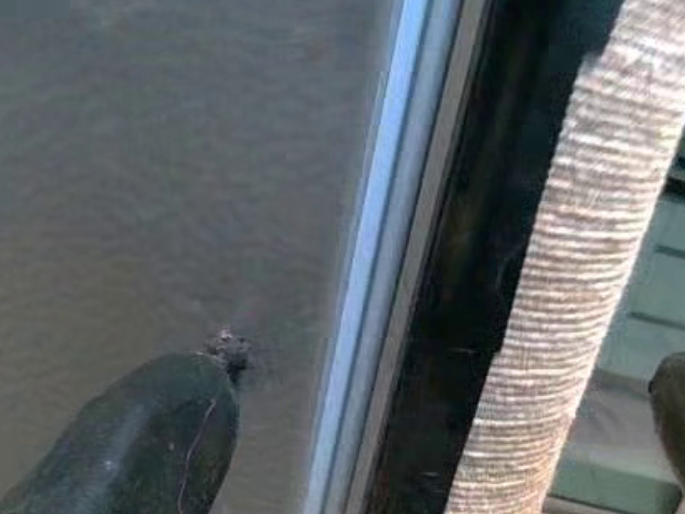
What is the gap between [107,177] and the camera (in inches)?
4.04

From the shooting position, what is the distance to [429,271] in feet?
0.284

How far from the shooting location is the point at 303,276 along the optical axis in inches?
3.94

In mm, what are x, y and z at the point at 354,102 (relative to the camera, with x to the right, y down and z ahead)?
(2, -20, 89)

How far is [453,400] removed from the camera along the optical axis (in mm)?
92

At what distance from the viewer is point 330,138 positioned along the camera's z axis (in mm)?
91

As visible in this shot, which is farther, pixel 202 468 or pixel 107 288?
pixel 107 288

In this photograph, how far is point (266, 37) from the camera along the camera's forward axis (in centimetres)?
8.8

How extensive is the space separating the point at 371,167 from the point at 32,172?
0.177 ft

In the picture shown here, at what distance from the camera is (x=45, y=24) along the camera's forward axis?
0.096 meters

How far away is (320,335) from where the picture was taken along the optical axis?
0.338 feet

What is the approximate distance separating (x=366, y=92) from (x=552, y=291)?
1.43 inches

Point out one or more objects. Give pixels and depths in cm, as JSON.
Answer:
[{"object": "hanging cloth", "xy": [572, 293], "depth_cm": 8.9}]

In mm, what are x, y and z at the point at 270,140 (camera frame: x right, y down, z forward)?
(-10, -16, 93)

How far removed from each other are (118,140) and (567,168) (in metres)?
0.063

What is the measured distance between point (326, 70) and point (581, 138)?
33 mm
